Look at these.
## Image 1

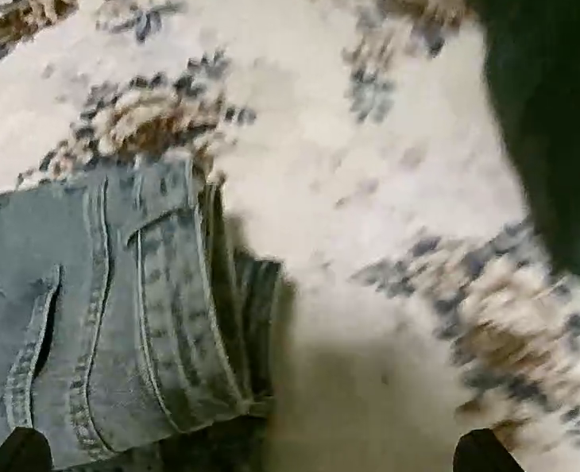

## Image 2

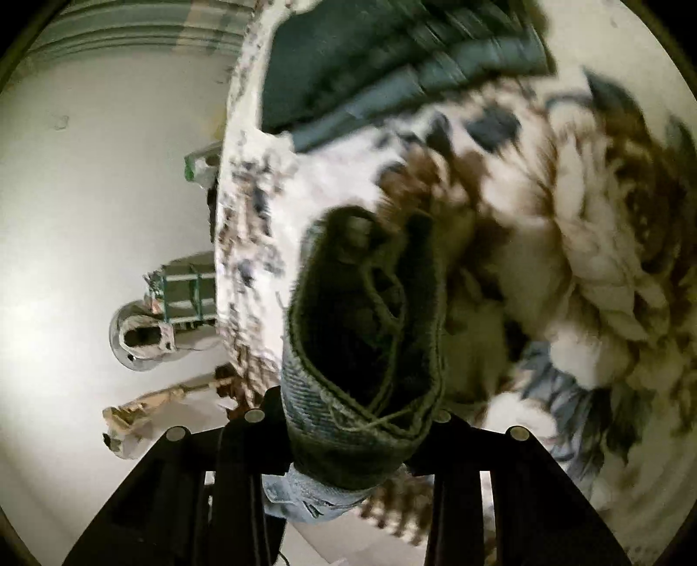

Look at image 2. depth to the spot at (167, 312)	130 cm
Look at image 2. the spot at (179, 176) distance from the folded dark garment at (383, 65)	185 cm
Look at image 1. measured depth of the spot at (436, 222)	44 cm
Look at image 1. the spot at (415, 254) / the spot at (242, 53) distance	32 cm
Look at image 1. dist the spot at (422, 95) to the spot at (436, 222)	17 cm
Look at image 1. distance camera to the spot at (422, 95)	53 cm
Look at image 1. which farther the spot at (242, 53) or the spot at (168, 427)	The spot at (242, 53)
